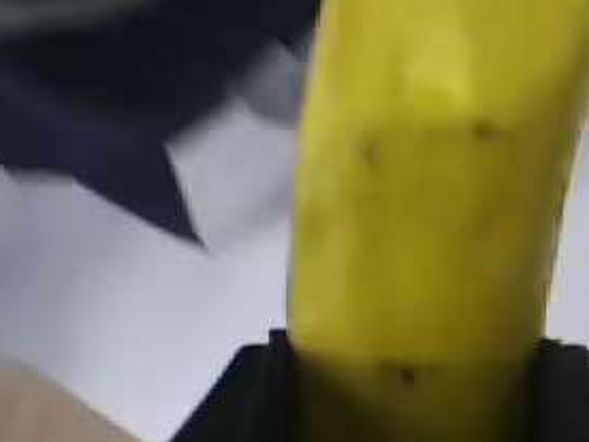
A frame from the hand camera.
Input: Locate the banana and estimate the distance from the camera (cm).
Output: (459, 84), 10 cm
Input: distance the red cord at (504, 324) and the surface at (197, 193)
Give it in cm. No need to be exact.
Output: no red cord in view
